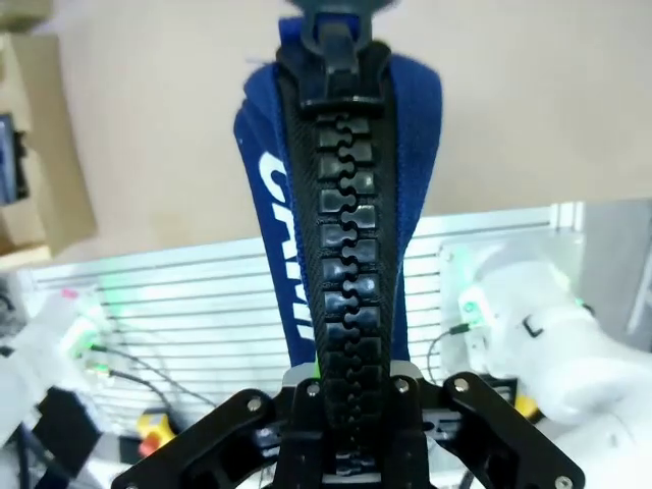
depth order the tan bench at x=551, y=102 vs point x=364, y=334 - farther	the tan bench at x=551, y=102
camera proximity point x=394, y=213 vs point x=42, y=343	point x=394, y=213
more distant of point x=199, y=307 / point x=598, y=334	point x=199, y=307
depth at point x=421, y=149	9cm
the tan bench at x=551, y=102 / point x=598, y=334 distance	25cm
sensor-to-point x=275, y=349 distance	60cm
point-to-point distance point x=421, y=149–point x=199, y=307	55cm
